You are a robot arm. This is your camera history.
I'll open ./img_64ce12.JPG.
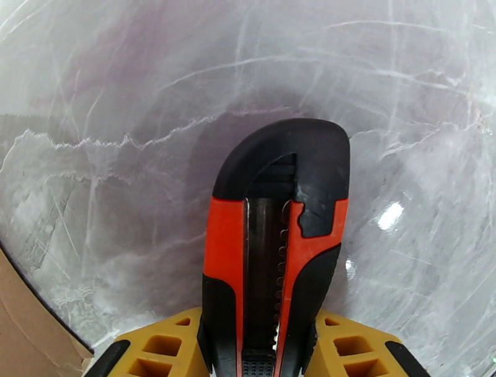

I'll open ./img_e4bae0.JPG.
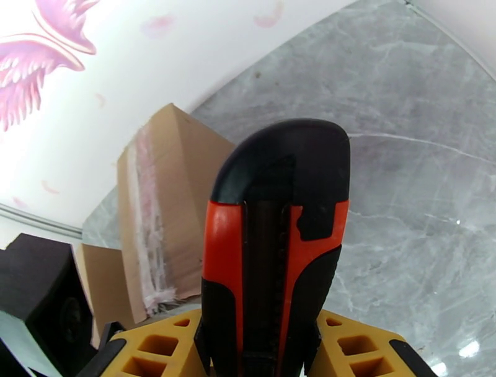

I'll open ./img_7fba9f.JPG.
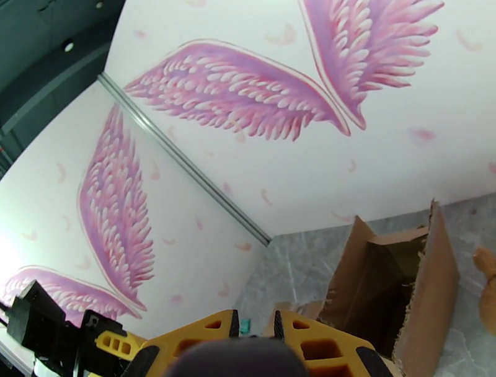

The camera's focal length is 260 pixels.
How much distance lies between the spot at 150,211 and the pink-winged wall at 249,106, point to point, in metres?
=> 0.498
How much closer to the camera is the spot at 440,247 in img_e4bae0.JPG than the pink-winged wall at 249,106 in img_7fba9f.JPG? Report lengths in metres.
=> 0.393
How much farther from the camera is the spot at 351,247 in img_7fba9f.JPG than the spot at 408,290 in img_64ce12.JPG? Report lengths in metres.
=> 0.283
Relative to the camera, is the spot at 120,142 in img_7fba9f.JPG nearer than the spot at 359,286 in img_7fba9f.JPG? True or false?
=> False.
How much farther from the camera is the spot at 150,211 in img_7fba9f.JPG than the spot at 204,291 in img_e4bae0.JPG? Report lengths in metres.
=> 0.786
